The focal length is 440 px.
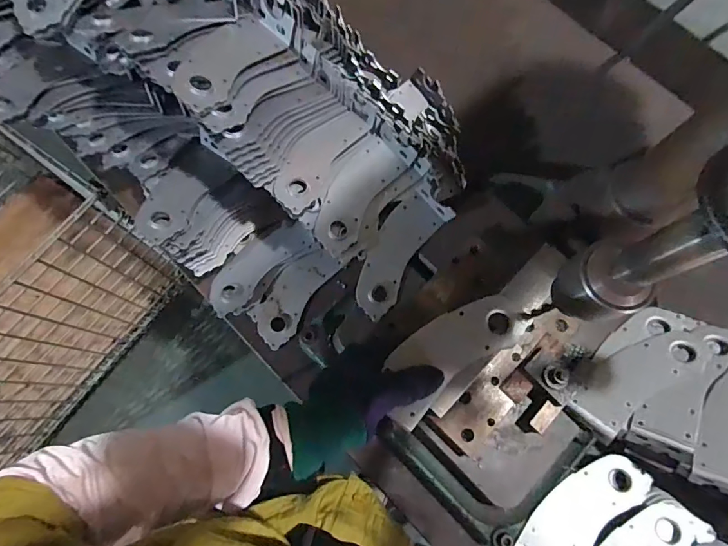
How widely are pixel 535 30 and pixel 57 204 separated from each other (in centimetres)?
128.1

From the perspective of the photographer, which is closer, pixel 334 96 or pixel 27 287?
pixel 334 96

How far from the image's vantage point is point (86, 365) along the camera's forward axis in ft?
3.690

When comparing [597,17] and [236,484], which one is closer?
[236,484]

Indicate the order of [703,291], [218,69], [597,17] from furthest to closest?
[597,17]
[703,291]
[218,69]

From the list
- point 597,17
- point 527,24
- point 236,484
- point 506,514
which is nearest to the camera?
point 236,484

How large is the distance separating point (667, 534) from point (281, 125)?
25.96 inches

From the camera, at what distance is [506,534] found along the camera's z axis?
0.520 metres

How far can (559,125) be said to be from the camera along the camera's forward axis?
0.709 m

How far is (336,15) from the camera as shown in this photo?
73.9 cm

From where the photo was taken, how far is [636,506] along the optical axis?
0.529 meters

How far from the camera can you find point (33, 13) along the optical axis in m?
0.506

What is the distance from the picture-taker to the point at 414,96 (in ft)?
2.197

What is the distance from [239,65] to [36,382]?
95.9 cm

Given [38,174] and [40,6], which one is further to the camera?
[38,174]

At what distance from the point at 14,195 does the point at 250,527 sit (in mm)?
1391

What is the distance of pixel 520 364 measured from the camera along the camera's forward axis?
52.8cm

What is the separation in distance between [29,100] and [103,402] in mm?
928

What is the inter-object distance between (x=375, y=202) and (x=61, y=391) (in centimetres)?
101.6

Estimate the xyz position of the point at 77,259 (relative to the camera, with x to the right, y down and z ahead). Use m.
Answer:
(-0.571, -0.026, 0.874)

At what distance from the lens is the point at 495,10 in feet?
2.643

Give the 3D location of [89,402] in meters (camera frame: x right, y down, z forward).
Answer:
(-0.759, 0.357, 1.213)

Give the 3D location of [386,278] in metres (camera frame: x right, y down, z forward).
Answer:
(0.029, 0.007, 0.570)
